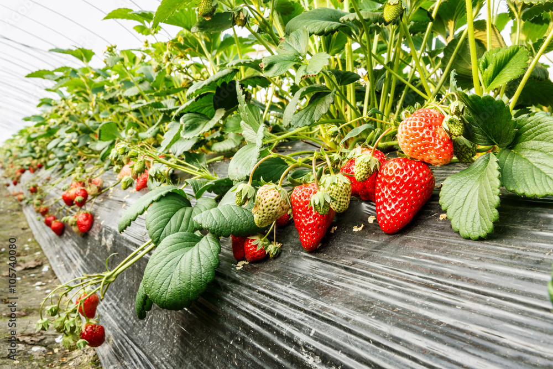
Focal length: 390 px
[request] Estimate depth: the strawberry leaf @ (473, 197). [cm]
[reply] Approximately 21.7 centimetres
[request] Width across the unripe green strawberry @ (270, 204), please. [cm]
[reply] Approximately 2.3 centimetres
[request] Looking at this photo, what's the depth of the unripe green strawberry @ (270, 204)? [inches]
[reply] Approximately 10.3 inches
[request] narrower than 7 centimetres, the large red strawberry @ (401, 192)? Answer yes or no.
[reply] Yes
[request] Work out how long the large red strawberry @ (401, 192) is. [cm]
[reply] Approximately 4.8 centimetres
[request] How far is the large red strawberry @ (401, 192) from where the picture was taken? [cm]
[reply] Approximately 23.9 centimetres
